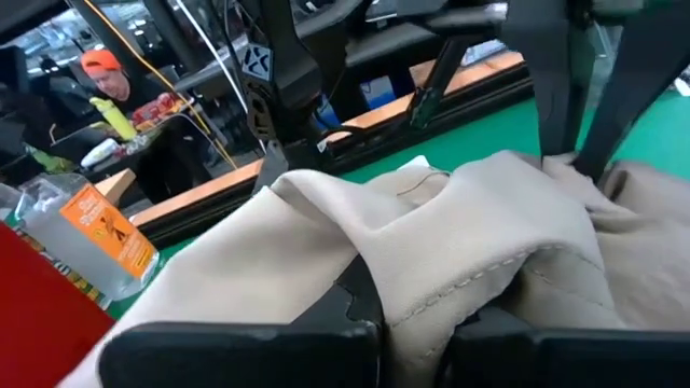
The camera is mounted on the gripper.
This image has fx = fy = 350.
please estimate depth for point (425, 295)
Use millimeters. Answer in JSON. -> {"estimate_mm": 65}
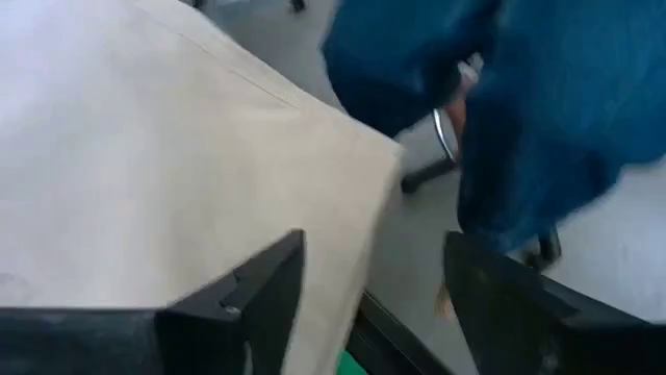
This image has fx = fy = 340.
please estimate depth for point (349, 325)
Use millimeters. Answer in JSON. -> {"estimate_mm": 126}
